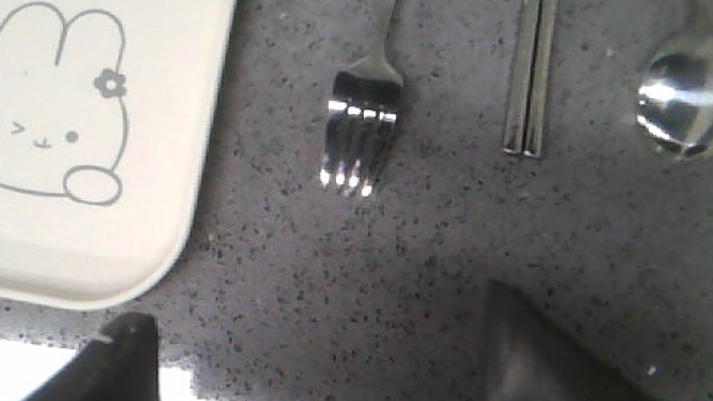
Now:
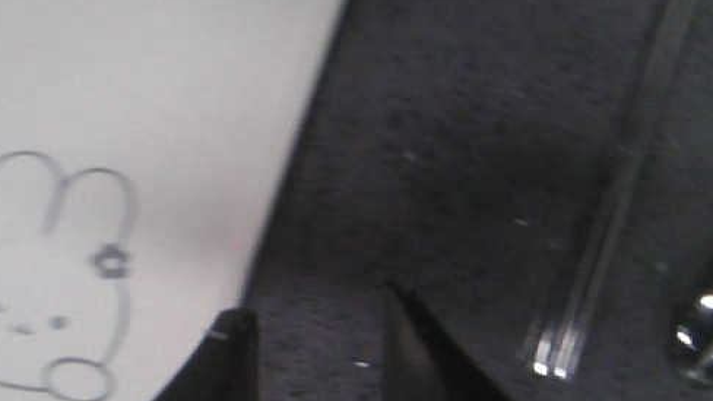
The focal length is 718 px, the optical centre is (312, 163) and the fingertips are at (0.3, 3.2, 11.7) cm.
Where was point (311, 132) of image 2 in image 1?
out of view
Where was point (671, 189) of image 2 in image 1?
out of view
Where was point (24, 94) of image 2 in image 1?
out of view
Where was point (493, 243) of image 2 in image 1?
[442, 45]
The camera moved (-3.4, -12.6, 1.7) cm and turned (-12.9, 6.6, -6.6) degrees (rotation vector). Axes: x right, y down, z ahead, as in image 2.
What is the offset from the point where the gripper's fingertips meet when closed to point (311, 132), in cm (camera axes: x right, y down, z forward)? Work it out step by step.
Match in image 1: out of view, so can't triangulate
Depth by eye ≈ 23.0 cm
Right of the camera = (x − centre x) × depth ÷ focal length = (311 − 312) × 23.0 ÷ 718 = 0.0 cm
Down from the camera = (y − centre y) × depth ÷ focal length = (132 − 163) × 23.0 ÷ 718 = -1.0 cm
Offset = (right, down, depth) − fingertips = (0.0, -1.0, 23.0) − (0.3, 3.2, 11.7) = (-0.3, -4.2, 11.3) cm
Between the fingers? no
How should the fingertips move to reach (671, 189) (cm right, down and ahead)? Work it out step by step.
Match in image 1: out of view, so can't triangulate
Depth by eye ≈ 24.6 cm
Right of the camera = (x − centre x) × depth ÷ focal length = (671 − 312) × 24.6 ÷ 718 = 12.3 cm
Down from the camera = (y − centre y) × depth ÷ focal length = (189 − 163) × 24.6 ÷ 718 = 0.9 cm
Offset = (right, down, depth) − fingertips = (12.3, 0.9, 24.6) − (0.3, 3.2, 11.7) = (12.0, -2.3, 12.9) cm
Between the fingers? no
